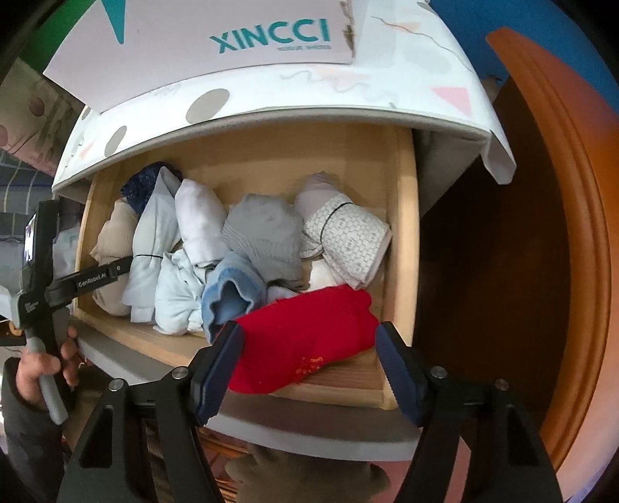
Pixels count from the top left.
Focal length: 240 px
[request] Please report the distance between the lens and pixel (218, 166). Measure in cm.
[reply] 27.5 cm
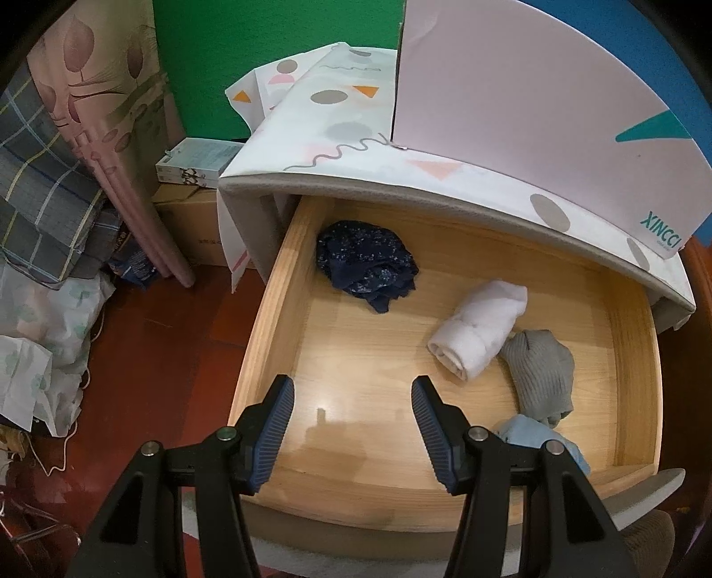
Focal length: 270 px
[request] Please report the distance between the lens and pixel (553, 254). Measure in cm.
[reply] 29.0 cm
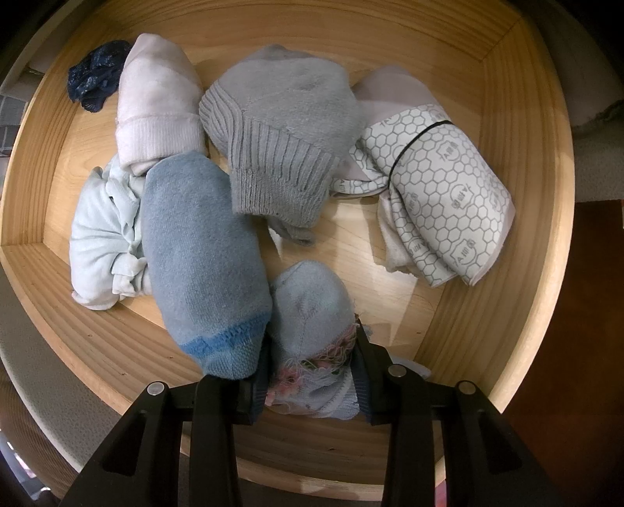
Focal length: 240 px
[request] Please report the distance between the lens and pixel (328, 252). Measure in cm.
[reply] 15.6 cm
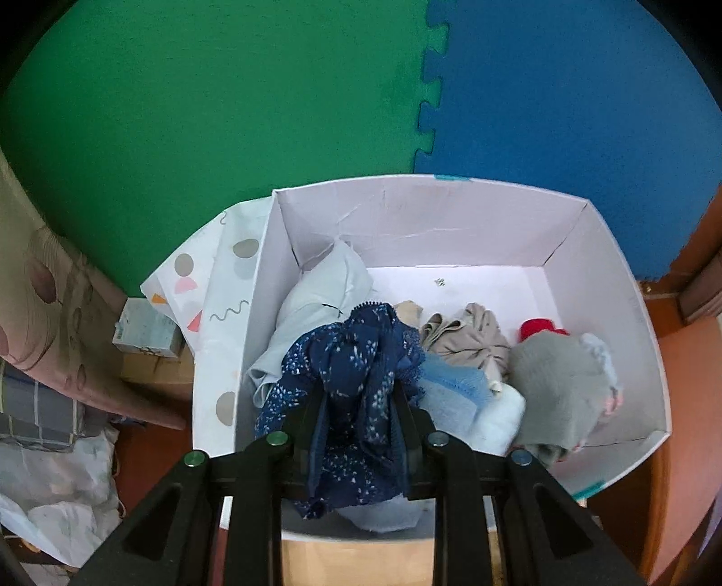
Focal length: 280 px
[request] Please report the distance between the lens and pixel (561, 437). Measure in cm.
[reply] 12.5 cm
